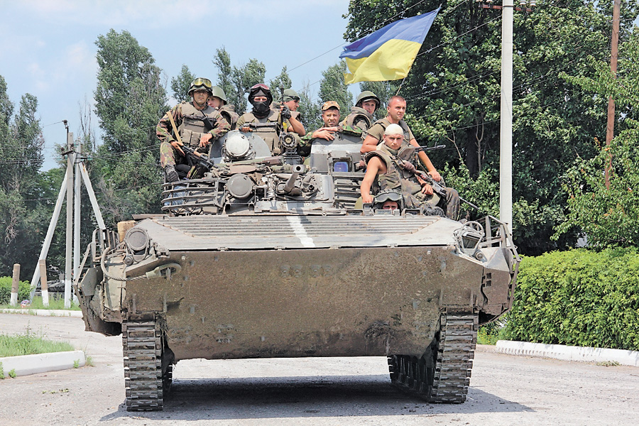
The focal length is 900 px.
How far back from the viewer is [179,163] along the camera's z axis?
12102 millimetres

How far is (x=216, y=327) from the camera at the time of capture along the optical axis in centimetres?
823

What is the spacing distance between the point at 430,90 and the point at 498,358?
45.5 ft

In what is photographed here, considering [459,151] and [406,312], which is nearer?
[406,312]

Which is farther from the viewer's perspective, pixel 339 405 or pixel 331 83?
pixel 331 83

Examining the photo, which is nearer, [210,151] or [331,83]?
[210,151]

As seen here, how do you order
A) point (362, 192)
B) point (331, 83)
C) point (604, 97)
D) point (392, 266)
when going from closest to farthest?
point (392, 266) → point (362, 192) → point (604, 97) → point (331, 83)

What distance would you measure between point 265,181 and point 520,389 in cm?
379

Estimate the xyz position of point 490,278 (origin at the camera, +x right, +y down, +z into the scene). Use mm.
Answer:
(1573, 605, 8281)

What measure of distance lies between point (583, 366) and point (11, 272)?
42.8m

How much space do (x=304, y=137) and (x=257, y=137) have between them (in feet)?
2.88

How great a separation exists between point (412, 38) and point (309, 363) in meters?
7.88

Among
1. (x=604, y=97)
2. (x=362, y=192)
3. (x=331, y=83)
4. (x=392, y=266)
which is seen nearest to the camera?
(x=392, y=266)

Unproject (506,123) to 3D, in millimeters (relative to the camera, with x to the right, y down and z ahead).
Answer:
(3456, -1659, 16609)

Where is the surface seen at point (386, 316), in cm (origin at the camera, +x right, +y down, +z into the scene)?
(62, 96, 832)

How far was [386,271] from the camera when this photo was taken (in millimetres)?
8008

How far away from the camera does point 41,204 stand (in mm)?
53000

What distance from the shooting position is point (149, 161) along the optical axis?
43.6 m

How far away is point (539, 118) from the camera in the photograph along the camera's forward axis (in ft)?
83.4

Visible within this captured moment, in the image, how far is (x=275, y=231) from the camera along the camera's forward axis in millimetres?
8398

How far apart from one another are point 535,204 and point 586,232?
8.94m

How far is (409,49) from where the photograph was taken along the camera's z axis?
63.3ft

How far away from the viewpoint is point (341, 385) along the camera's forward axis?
11.2 meters
